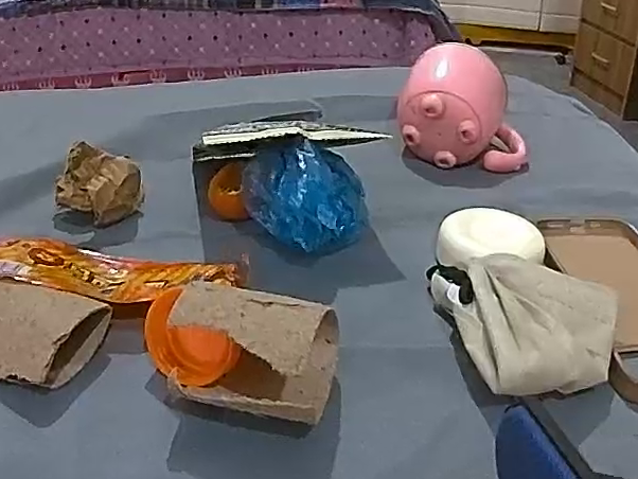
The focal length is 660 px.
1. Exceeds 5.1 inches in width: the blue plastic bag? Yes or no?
no
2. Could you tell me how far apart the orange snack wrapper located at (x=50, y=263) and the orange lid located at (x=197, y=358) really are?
4.0 inches
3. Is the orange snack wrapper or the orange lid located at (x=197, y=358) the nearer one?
the orange lid
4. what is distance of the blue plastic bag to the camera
12.3 inches
